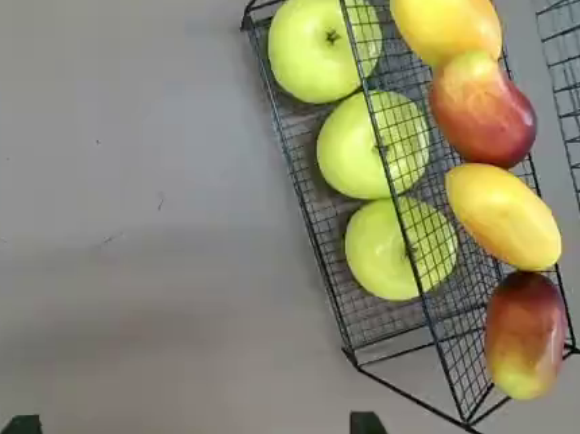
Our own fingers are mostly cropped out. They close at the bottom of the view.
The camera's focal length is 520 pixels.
Is the green apple at pixel column 313, row 64 still farther away than 0.7m along the line the tool tip is pointing? Answer in JSON.
=> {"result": false}
Is the green apple at pixel column 313, row 64 further left than the gripper is? Answer in JSON.
=> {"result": false}
